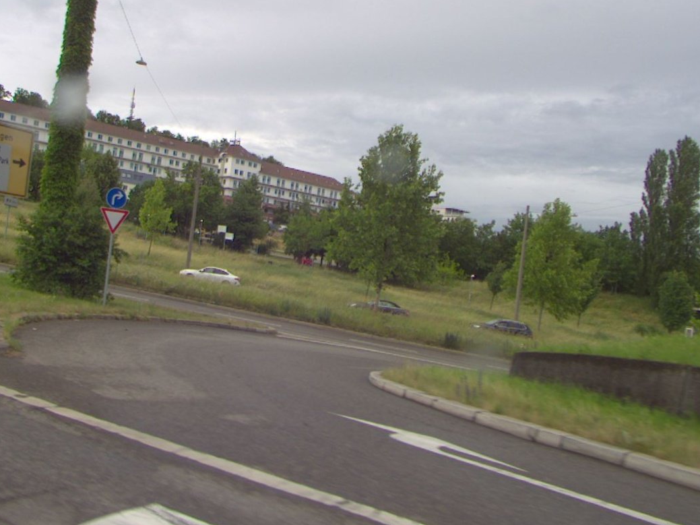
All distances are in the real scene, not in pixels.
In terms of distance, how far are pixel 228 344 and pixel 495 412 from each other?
328 inches

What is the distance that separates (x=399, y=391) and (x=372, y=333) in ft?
71.0

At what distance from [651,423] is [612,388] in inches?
69.9

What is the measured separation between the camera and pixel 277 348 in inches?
715

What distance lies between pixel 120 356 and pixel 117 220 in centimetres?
1020

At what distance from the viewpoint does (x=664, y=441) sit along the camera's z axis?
798 cm

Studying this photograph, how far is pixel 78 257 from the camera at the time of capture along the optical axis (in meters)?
19.2

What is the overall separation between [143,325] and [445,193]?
22.3 metres

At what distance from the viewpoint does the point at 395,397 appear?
11.0 meters

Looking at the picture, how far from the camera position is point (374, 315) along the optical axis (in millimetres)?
37337

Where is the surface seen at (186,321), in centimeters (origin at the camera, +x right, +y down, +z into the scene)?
(-535, 184, 2123)

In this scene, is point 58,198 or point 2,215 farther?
point 2,215

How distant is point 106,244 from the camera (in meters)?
19.7

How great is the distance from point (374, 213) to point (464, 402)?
976 inches

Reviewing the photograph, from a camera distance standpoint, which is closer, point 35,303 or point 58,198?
point 35,303

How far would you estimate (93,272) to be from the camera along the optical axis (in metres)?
19.5

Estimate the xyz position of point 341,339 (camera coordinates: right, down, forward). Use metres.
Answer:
(-0.42, 3.10, 28.19)

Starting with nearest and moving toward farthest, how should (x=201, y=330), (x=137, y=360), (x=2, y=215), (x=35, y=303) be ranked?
(x=137, y=360) → (x=35, y=303) → (x=201, y=330) → (x=2, y=215)

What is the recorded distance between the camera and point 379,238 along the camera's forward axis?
3757 cm

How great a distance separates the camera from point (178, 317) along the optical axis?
69.2 feet

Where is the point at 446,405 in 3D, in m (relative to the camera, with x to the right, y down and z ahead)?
(1.37, 2.00, 9.94)

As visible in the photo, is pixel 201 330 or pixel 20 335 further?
pixel 201 330

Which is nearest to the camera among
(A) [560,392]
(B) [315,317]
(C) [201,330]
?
(A) [560,392]
